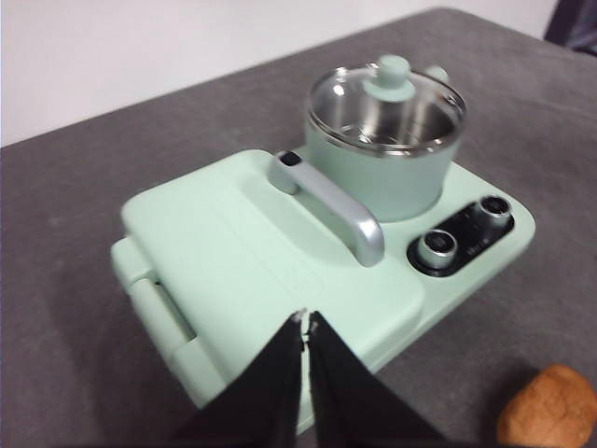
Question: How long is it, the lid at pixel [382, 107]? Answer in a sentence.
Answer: The estimated length of the lid at pixel [382, 107] is 6.0 inches.

